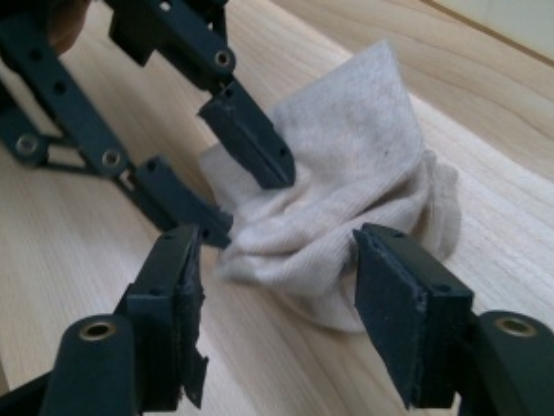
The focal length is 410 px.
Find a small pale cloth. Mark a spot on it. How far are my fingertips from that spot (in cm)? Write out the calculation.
Where the fingertips would meet: at (276, 251), depth ≈ 11.2 cm
Small pale cloth: at (370, 179), depth ≈ 11.3 cm
Ahead = object depth − fingertip depth = 11.3 − 11.2 = 0.1 cm
Right of the fingertips ≈ 2.6 cm
Down from the fingertips ≈ -2.0 cm
Total distance = √(ahead² + right² + down²) = √(0.1² + 2.6² + (-2.0)²) = 3.3 cm
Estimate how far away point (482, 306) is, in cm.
13.4
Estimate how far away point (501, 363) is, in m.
0.056
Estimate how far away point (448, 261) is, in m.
0.143
